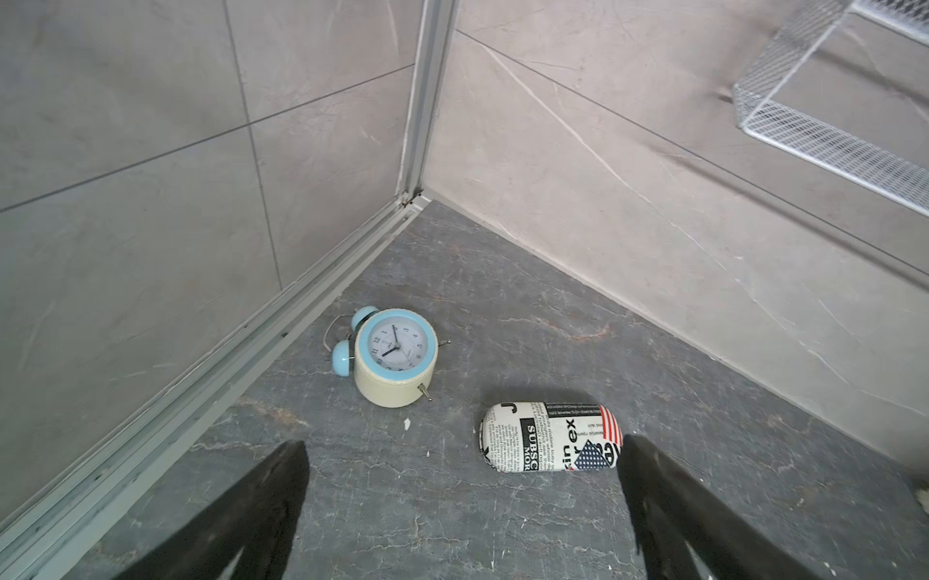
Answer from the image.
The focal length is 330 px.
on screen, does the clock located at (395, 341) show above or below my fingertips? Above
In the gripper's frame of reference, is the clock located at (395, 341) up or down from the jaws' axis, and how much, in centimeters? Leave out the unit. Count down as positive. 12
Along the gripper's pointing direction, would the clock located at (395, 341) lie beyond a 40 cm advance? No
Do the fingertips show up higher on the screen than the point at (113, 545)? Yes
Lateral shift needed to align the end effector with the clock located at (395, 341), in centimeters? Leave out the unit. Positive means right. -7
